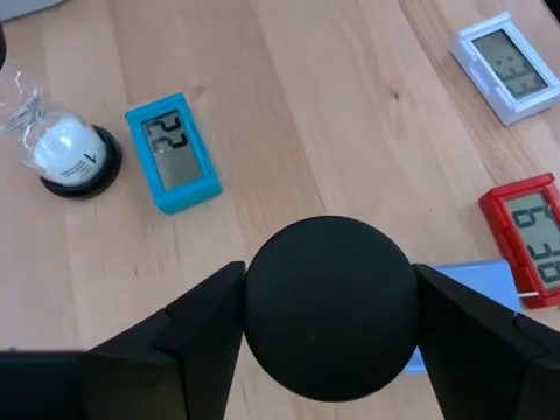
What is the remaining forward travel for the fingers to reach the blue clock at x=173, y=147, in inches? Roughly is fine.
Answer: approx. 4 in
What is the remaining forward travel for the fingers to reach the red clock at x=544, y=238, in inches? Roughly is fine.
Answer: approx. 3 in
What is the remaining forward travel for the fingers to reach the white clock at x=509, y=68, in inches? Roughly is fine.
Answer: approx. 5 in
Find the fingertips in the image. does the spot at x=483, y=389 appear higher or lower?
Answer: lower
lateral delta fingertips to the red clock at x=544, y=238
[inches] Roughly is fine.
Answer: right by 5 in
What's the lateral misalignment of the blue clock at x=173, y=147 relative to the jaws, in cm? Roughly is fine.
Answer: left by 8 cm
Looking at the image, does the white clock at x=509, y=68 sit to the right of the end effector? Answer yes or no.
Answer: yes
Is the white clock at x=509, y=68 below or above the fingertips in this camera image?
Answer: above
